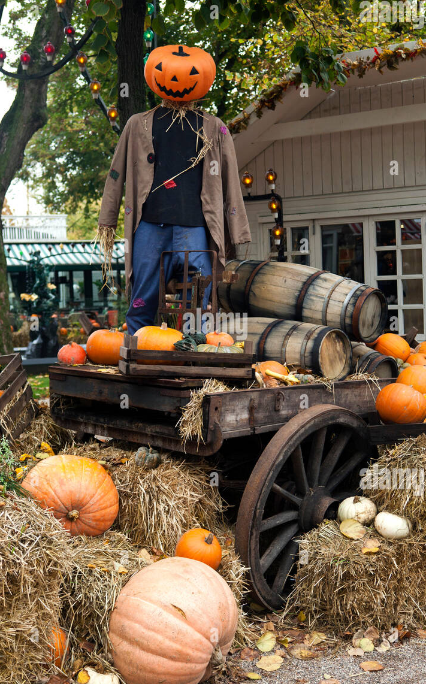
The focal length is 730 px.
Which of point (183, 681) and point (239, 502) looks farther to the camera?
point (239, 502)

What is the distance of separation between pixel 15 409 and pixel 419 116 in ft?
18.0

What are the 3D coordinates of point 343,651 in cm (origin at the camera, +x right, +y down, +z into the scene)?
(57, 136, 317)

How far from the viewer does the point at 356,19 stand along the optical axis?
1209cm

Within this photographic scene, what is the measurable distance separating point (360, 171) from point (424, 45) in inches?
68.7

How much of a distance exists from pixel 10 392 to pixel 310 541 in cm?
187

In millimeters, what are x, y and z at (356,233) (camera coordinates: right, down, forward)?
(1685, -1274, 8522)

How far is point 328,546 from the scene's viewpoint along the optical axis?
11.2ft

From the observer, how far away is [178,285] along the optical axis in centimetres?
440

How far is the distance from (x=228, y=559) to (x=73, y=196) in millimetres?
15630

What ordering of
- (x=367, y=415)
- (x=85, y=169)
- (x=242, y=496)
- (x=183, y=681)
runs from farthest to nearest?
(x=85, y=169)
(x=367, y=415)
(x=242, y=496)
(x=183, y=681)

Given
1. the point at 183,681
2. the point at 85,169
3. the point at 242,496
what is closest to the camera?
the point at 183,681

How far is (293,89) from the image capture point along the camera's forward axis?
25.6 feet

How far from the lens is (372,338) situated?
4896 millimetres

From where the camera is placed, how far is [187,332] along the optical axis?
409 cm

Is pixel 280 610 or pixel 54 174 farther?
pixel 54 174

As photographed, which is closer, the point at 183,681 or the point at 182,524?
the point at 183,681

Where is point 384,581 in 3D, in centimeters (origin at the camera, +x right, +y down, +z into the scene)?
(80, 111, 336)

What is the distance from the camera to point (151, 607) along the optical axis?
2.78m

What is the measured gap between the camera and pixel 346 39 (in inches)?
474

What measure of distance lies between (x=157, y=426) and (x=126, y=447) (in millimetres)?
551

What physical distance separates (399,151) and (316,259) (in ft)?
5.03

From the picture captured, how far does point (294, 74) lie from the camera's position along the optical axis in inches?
296
